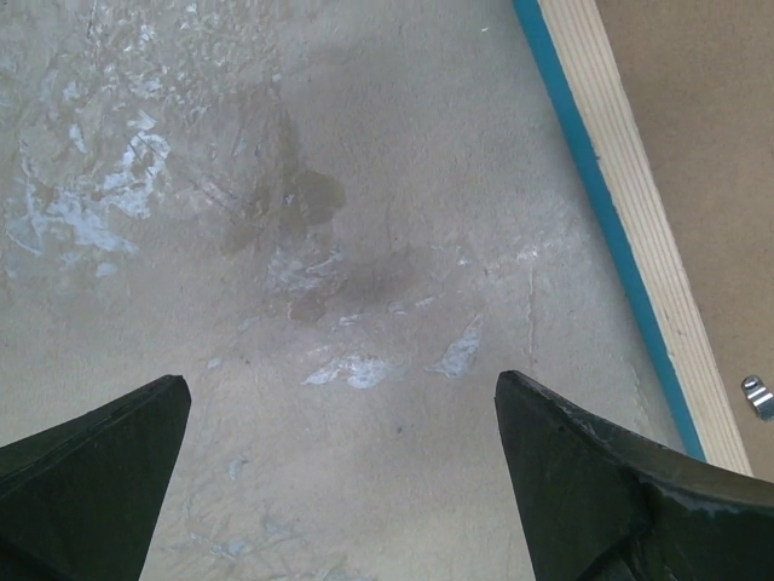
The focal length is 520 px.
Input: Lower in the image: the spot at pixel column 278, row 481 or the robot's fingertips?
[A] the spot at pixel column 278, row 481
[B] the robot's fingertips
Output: [A] the spot at pixel column 278, row 481
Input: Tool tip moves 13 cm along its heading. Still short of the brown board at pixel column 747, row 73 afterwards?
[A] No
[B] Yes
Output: [A] No
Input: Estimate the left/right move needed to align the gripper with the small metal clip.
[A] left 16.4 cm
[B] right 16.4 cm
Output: [B] right 16.4 cm
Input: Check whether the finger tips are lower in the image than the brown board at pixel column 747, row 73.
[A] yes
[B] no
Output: [A] yes
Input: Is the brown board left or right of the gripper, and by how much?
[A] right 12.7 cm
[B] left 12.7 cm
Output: [A] right 12.7 cm
